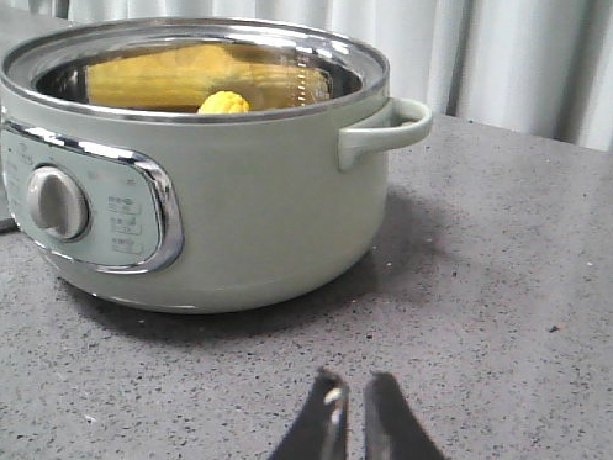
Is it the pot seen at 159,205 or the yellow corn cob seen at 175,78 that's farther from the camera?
The yellow corn cob.
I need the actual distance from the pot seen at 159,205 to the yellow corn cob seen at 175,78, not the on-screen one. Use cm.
18.9 centimetres.
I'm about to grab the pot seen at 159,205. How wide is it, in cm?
21.9 centimetres.
